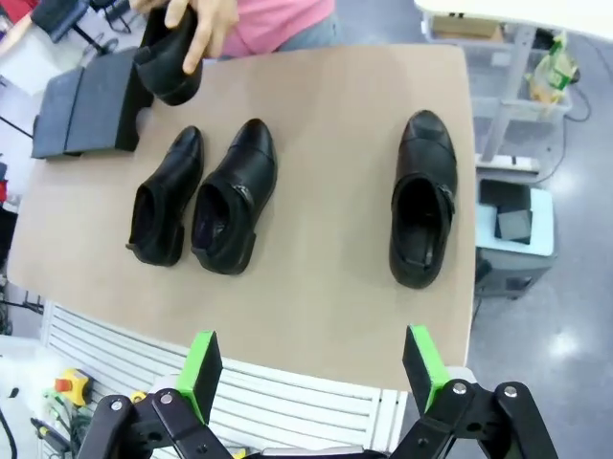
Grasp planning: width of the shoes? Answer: 11 cm.
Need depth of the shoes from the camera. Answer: 49 cm.
